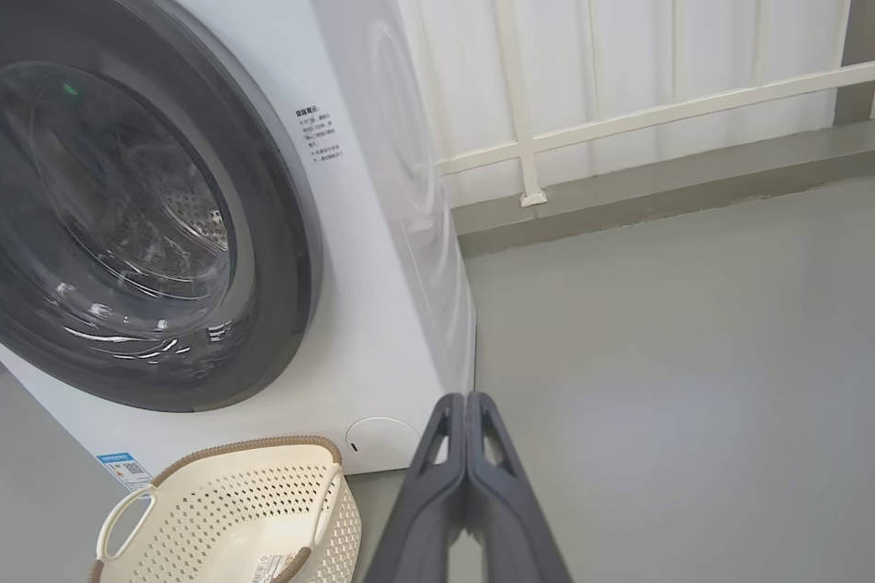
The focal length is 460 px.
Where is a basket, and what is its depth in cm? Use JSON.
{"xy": [230, 568], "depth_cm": 59.9}
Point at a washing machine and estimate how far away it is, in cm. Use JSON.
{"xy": [179, 112], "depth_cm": 37.2}
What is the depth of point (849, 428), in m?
0.532
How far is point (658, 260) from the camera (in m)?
0.977
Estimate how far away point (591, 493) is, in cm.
55.6
